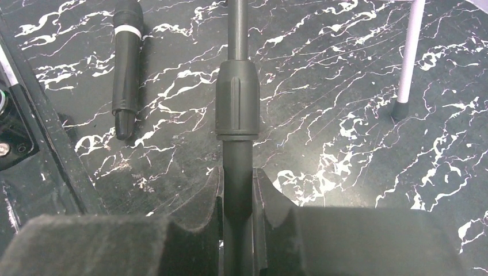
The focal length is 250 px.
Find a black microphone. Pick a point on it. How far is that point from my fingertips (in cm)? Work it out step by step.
Where the fingertips would meet: at (241, 172), depth ≈ 14.9 cm
Black microphone: at (128, 17), depth ≈ 37.3 cm
Forward = object depth − fingertip depth = 37.3 − 14.9 = 22.4 cm
Right of the fingertips ≈ -17.4 cm
Down from the fingertips ≈ -20.5 cm
Straight-line distance = √(forward² + right² + down²) = √(22.4² + (-17.4)² + (-20.5)²) = 35.0 cm
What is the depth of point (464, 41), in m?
0.425
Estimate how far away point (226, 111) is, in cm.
12.8
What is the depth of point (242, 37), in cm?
13.3
